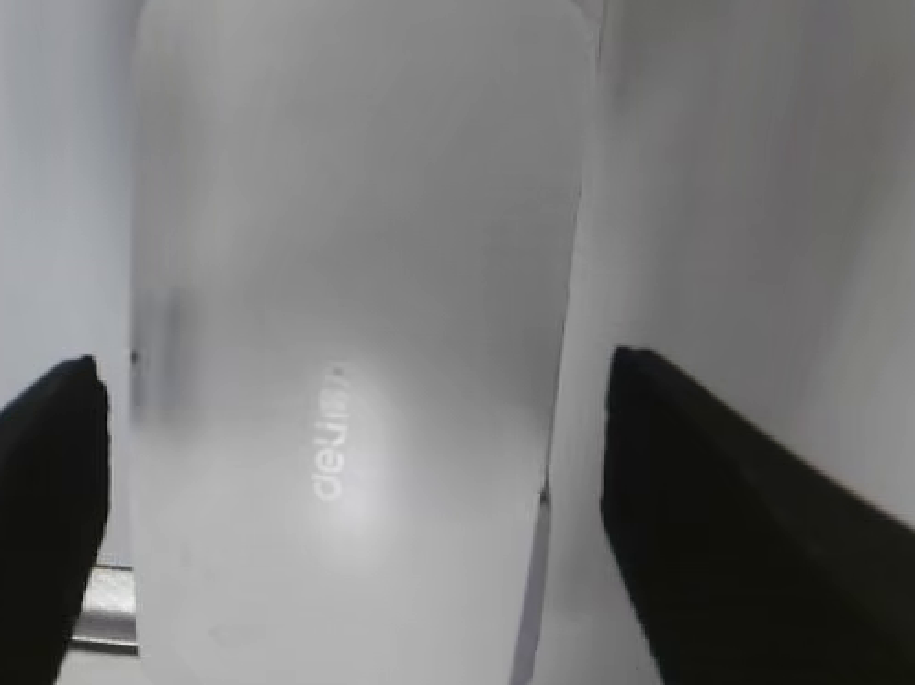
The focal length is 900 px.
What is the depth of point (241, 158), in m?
0.132
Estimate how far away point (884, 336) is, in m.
0.167
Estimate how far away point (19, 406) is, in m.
0.102
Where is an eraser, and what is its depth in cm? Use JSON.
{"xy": [357, 316], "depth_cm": 13.6}
